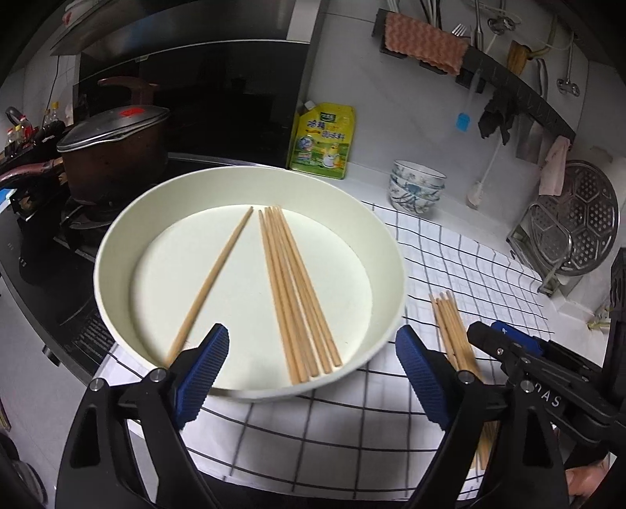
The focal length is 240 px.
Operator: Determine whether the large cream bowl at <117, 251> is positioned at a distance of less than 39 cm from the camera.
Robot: yes
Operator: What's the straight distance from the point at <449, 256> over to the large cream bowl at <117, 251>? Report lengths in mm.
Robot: 493 mm
